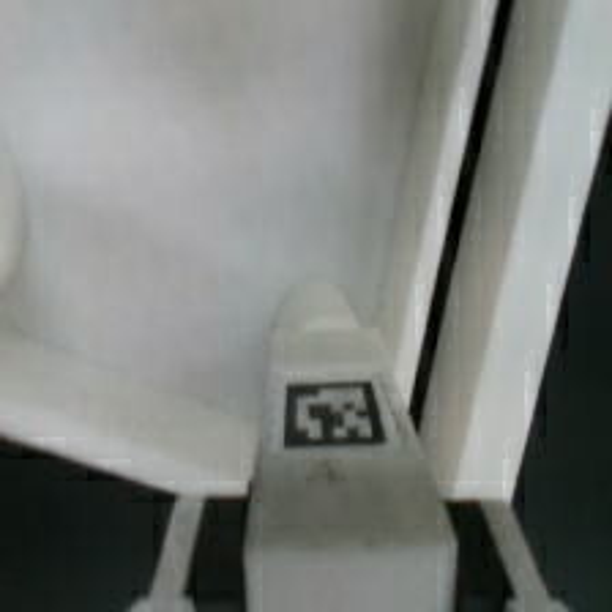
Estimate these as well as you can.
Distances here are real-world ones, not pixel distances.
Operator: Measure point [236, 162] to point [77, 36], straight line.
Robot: About 5.1 cm
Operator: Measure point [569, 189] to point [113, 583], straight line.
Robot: About 17.6 cm
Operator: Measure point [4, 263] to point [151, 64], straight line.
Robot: About 5.8 cm
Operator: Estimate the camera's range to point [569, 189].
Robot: About 12.8 cm
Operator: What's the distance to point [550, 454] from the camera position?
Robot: About 17.7 cm
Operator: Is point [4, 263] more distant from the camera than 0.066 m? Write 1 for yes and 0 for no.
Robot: 1
